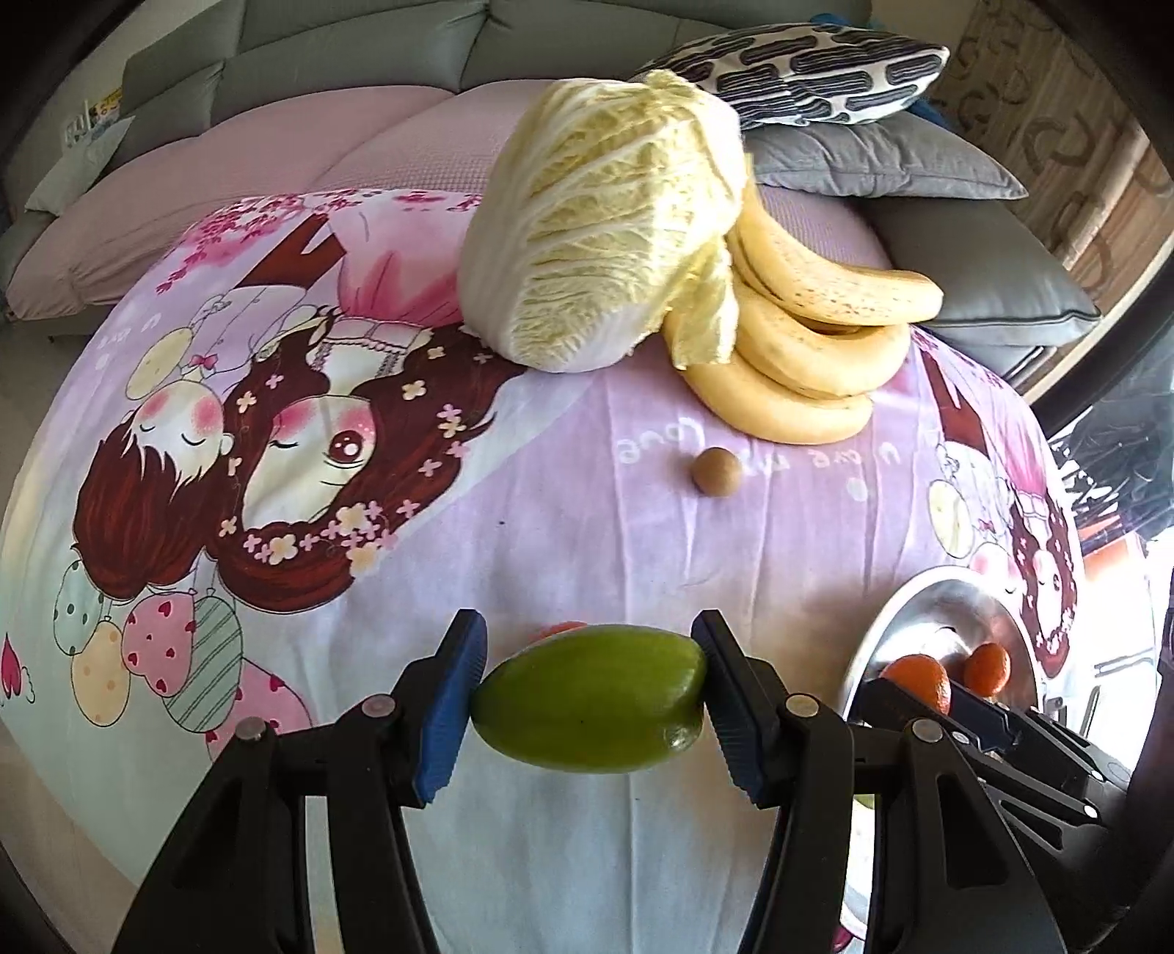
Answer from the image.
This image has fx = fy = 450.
If the two vertical halves of the frame changed places, would the part of the metal bowl at (947, 610) be found to the left of the centre line?
A) yes
B) no
=> A) yes
Scanning the photo bottom row first and moving up, which gets encountered later, the small brown round fruit at (715, 468) or the green fruit at (593, 697)?
A) the small brown round fruit
B) the green fruit
=> A) the small brown round fruit
Leaving out the nearer of the green fruit at (593, 697) and the small brown round fruit at (715, 468) to the camera, is the small brown round fruit at (715, 468) the one left?
A) no
B) yes
=> B) yes
Cutting the print down the middle and keeping only the left piece, would you still have most of the metal bowl at (947, 610)?
A) yes
B) no
=> B) no
Would the small brown round fruit at (715, 468) lead if the small brown round fruit at (715, 468) and the green fruit at (593, 697) got reeled in toward the camera together?
A) yes
B) no
=> B) no
